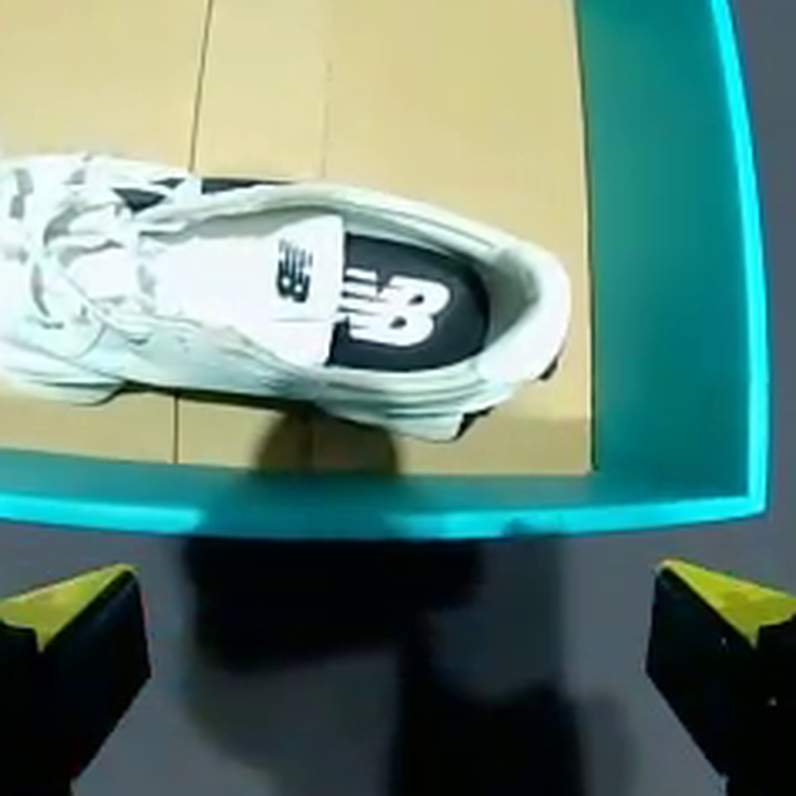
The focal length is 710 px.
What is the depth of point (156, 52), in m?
0.342
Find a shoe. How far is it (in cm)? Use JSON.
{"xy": [216, 307], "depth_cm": 24.3}
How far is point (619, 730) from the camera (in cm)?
35.0
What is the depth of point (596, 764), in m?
0.345
